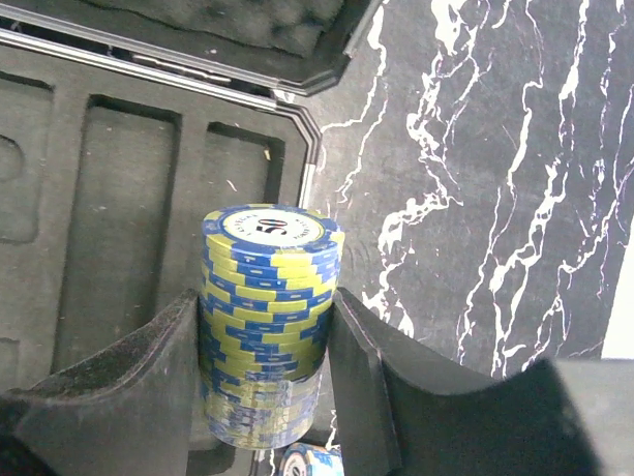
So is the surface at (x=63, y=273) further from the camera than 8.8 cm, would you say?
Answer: yes
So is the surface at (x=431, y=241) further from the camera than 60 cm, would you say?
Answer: no
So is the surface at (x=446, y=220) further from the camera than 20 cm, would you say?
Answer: yes
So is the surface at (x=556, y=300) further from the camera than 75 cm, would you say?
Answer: no
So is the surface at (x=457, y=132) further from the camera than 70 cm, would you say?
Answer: no
